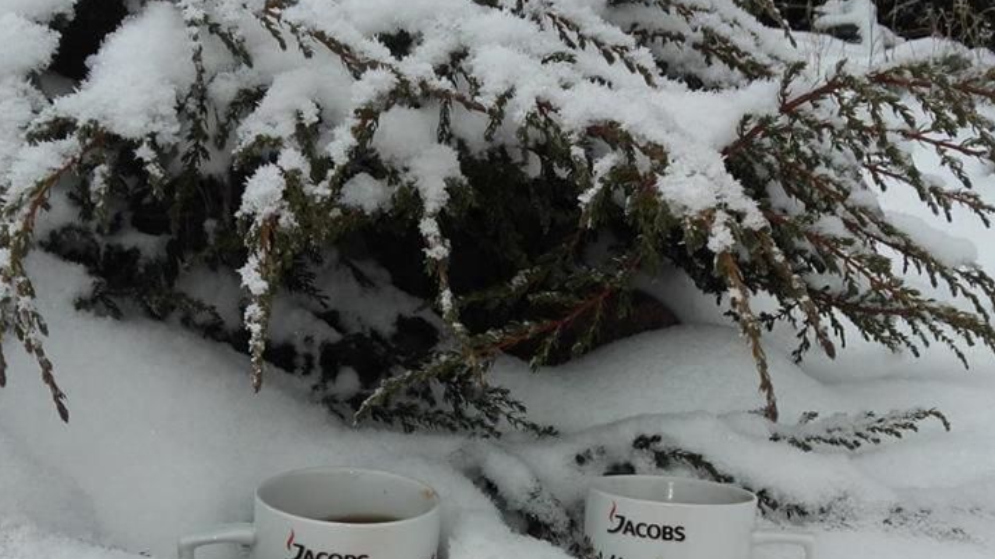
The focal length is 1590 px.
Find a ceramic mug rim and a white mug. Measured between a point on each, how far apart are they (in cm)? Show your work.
Ceramic mug rim: at (362, 471), depth ≈ 74.6 cm
White mug: at (332, 548), depth ≈ 68.5 cm
Offset in the image plane ≈ 3.4 cm
Depth offset = 74.6 − 68.5 = 6.1 cm
Distance = √(offset in the image plane² + depth offset²) = √(3.4² + 6.1²) = 7.0 cm
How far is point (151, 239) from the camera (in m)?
0.799
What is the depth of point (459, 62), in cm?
71.7
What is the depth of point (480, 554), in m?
0.726
